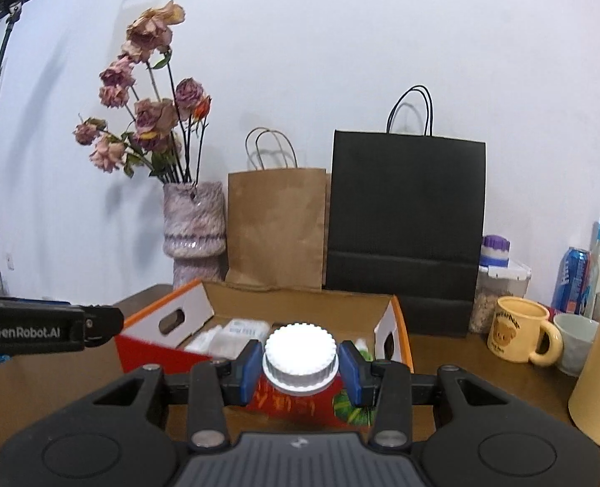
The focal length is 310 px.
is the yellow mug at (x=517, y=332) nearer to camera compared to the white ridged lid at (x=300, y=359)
No.
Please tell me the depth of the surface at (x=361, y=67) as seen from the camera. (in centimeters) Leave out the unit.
54.8
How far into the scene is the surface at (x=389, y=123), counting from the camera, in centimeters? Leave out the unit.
53.6
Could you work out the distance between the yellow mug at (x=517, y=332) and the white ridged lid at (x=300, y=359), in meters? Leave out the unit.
0.402
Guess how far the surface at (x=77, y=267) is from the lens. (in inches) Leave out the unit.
34.2
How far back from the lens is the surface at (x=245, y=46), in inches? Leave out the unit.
23.7
